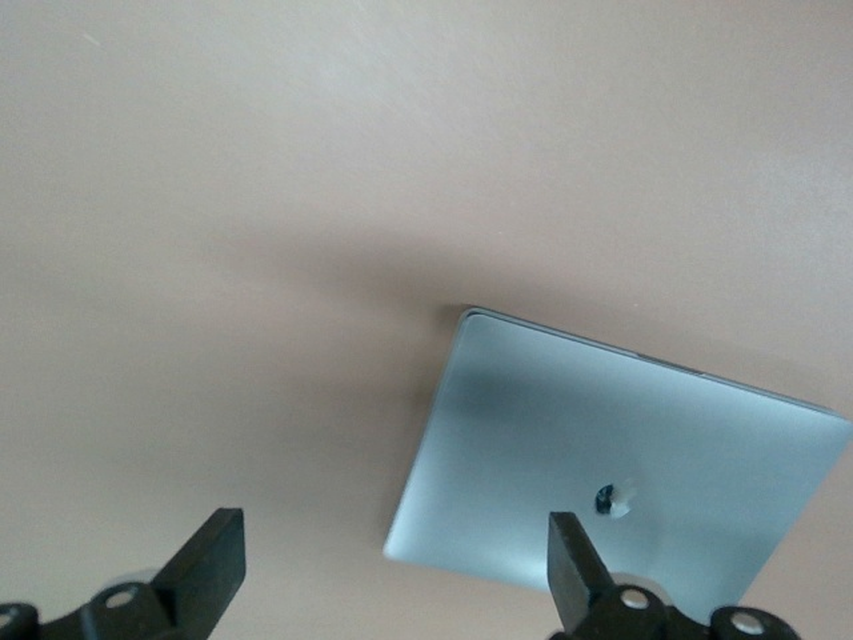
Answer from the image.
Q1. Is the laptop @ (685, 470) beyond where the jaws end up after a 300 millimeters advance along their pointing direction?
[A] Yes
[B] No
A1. [B] No

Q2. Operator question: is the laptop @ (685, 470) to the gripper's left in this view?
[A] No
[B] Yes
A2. [A] No

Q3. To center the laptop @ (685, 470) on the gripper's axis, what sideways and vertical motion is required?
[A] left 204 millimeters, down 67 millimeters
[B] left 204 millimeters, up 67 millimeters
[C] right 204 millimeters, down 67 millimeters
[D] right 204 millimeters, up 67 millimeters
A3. [C] right 204 millimeters, down 67 millimeters

